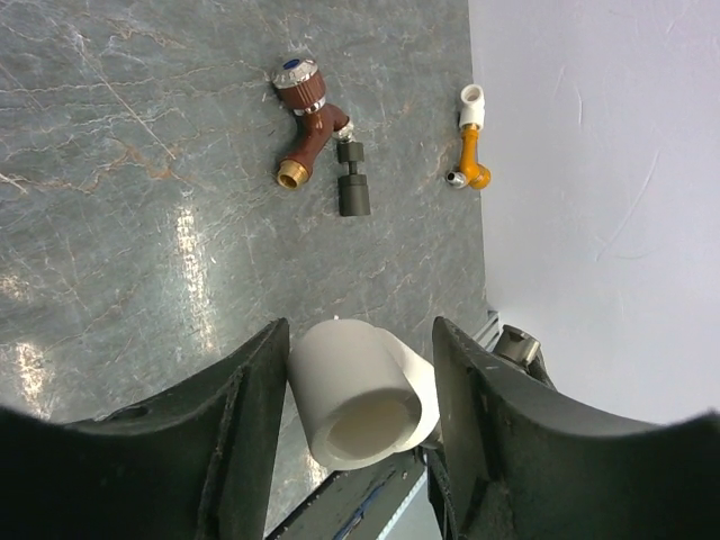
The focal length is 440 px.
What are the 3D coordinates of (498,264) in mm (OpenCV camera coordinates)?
(254, -13, 845)

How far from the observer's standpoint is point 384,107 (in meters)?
0.510

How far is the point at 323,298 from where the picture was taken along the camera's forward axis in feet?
1.378

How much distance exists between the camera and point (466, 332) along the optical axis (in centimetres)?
74.9

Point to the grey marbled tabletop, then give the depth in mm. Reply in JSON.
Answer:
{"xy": [135, 169], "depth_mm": 264}

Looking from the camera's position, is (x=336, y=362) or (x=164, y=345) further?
(x=164, y=345)

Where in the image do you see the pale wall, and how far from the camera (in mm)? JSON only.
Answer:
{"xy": [596, 169], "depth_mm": 729}

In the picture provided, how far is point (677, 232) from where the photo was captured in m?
0.694

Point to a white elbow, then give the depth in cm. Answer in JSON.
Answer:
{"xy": [473, 109], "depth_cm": 68.2}

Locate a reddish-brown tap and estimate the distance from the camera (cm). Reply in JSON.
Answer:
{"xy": [306, 129], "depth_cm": 37.7}

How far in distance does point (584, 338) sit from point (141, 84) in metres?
0.795

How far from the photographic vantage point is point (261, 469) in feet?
0.367

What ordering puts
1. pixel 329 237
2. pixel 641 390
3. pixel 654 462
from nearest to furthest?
pixel 654 462 < pixel 329 237 < pixel 641 390

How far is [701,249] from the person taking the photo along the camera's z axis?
68.4 centimetres

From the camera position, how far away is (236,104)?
0.329 metres

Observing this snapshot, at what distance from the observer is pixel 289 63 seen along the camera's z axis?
1.145ft

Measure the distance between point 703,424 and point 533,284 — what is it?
32.83 inches

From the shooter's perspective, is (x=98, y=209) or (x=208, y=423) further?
(x=98, y=209)

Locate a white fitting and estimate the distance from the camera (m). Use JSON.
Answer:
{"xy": [360, 394], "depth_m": 0.116}

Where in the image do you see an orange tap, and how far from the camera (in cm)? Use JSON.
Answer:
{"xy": [473, 160], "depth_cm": 68.7}

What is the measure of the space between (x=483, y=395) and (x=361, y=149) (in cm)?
37.3

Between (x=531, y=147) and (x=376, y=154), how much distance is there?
1.309 feet

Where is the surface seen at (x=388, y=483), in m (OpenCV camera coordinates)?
(0.026, 0.251, 0.521)
